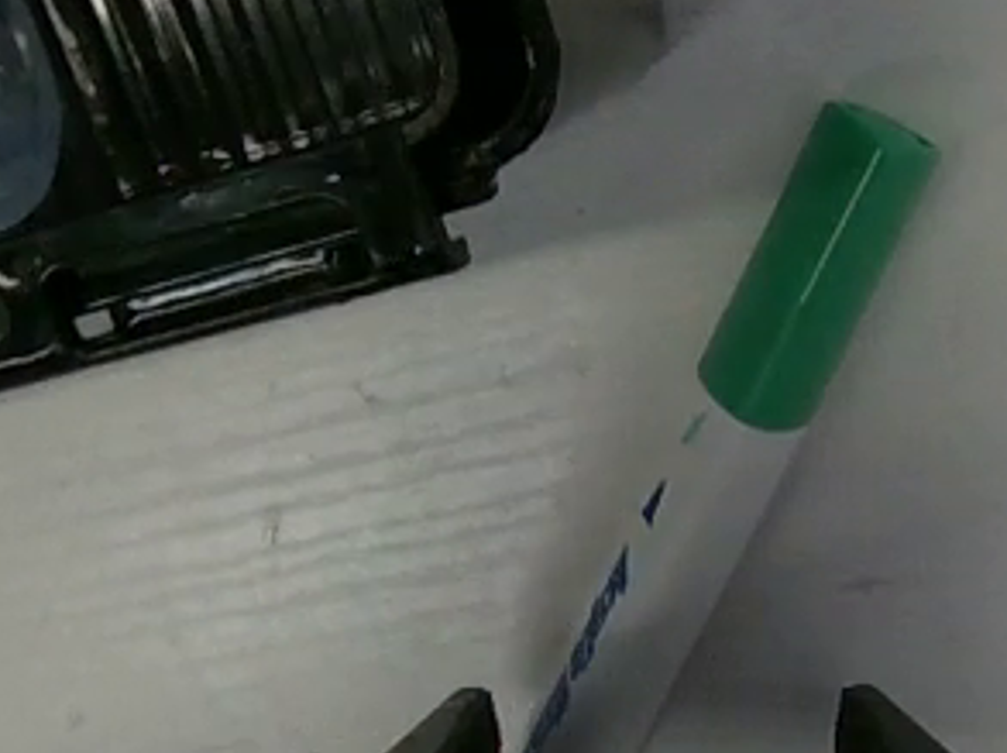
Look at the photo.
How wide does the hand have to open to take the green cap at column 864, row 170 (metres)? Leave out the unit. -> 0.012
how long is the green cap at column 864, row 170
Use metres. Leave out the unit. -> 0.031
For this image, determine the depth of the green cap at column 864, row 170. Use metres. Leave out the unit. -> 0.124
